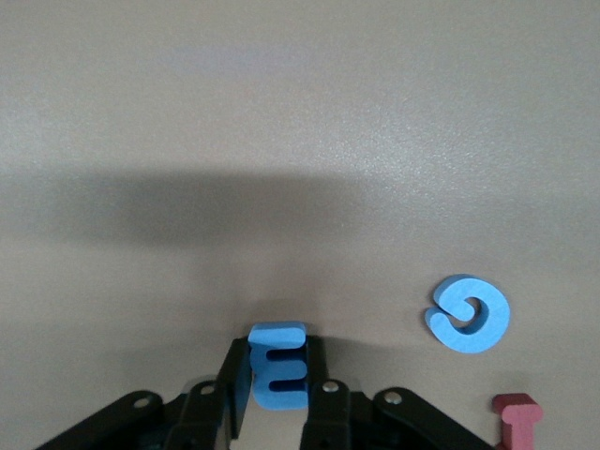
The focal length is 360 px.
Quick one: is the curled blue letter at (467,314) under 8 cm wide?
yes

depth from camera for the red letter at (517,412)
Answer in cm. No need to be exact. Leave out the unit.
15

